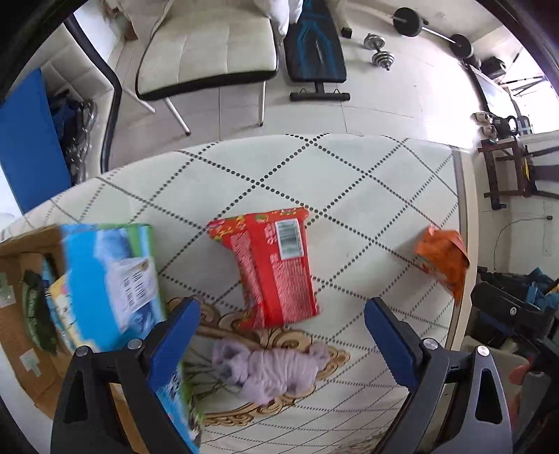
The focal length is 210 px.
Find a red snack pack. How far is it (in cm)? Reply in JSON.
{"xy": [275, 265], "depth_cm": 16.6}
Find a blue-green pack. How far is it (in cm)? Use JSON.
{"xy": [111, 283], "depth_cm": 10.0}
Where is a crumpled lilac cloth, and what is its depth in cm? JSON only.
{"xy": [269, 366], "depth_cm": 16.8}
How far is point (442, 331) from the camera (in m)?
0.24
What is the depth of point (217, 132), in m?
0.86
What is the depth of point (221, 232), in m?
0.17
